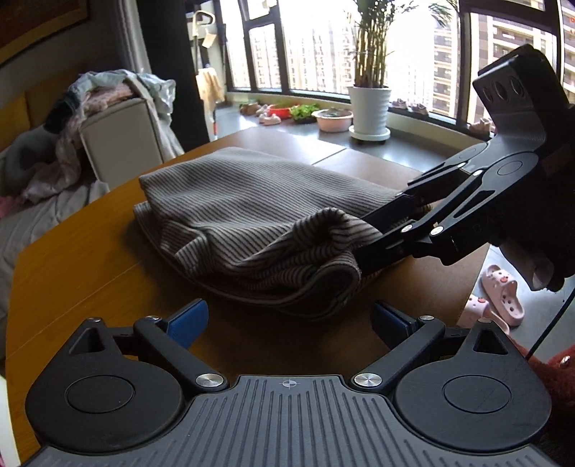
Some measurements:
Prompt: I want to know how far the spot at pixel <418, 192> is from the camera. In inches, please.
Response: 8.0 in

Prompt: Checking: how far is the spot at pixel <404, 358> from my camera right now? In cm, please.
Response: 7.0 cm

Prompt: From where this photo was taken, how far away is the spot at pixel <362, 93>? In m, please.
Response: 1.608 m

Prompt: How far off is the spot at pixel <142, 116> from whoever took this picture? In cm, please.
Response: 69.5 cm

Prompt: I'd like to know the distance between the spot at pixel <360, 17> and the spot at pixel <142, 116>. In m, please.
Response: 1.634 m

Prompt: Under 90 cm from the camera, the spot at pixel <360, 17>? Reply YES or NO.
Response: NO

